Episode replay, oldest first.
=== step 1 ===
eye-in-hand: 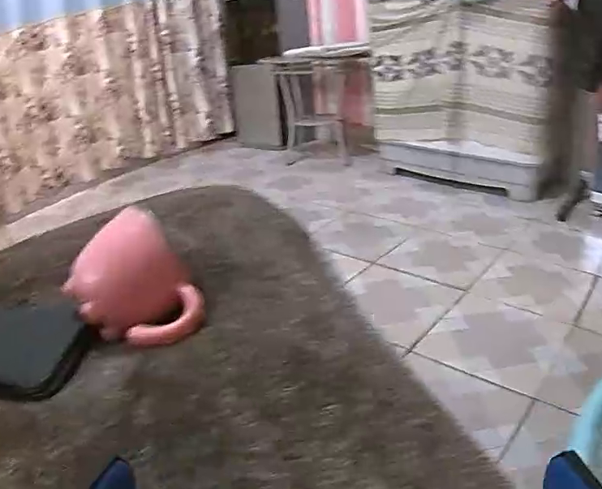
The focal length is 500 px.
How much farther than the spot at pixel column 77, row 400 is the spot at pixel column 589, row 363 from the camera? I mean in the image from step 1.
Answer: 0.687 meters
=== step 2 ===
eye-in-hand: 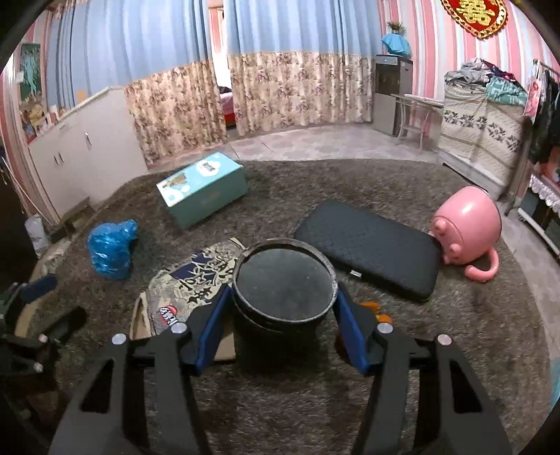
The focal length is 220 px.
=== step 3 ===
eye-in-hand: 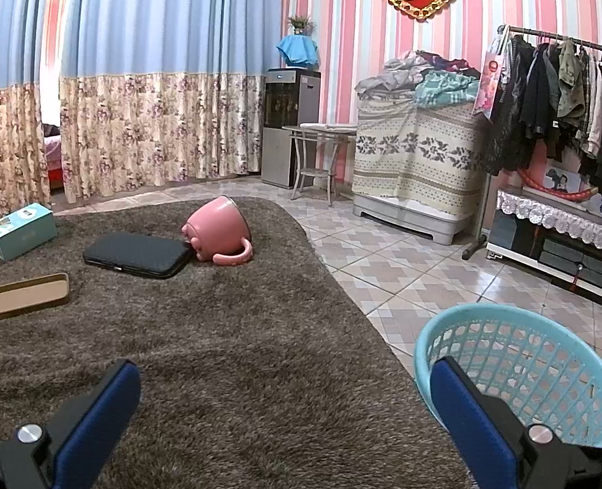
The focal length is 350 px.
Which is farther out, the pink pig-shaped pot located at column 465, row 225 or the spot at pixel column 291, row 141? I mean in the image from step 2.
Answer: The spot at pixel column 291, row 141
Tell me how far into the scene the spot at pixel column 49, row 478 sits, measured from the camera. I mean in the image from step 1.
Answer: 0.215 meters
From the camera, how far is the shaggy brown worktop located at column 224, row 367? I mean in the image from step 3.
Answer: 0.277 meters
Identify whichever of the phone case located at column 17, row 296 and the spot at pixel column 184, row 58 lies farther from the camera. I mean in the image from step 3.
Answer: The spot at pixel column 184, row 58
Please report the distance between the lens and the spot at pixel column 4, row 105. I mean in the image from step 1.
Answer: 2.099 meters
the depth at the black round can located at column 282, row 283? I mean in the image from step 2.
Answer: 0.111 meters
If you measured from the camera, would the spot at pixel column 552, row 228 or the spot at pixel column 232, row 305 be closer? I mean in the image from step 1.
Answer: The spot at pixel column 232, row 305
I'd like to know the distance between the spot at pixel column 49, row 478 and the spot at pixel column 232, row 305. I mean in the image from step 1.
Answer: 0.166 meters
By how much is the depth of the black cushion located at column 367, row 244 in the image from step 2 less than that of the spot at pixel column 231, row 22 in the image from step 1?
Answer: 2.543 meters
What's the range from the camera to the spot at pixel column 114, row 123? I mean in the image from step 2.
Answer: 1.226 meters
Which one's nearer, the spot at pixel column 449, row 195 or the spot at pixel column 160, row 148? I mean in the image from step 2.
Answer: The spot at pixel column 449, row 195
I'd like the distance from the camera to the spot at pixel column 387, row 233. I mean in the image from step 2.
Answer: 0.208 meters
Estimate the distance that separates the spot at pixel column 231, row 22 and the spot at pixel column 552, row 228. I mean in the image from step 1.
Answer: 2.135 meters
